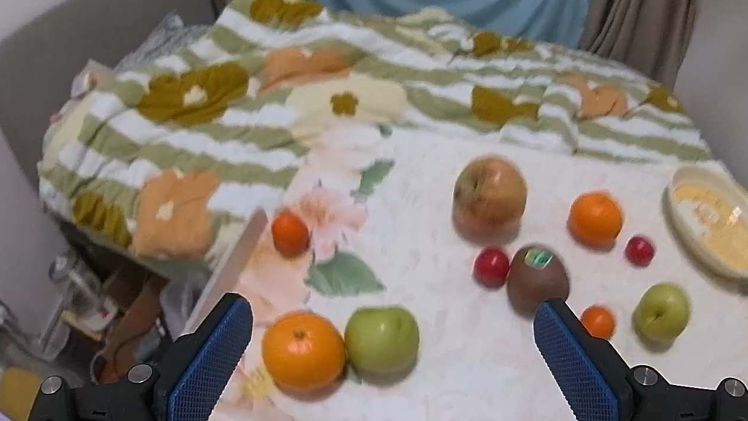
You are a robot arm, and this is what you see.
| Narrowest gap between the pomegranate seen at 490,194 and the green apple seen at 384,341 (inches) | 4.6 |
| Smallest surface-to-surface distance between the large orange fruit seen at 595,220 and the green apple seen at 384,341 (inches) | 7.7 |
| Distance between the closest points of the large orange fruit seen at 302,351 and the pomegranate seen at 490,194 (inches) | 6.0 |
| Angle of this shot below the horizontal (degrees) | 47 |
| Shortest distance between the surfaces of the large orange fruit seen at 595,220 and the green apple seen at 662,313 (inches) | 2.8 |
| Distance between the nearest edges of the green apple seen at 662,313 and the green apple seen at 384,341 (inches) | 7.7 |
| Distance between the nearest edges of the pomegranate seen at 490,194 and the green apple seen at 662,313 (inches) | 5.3 |
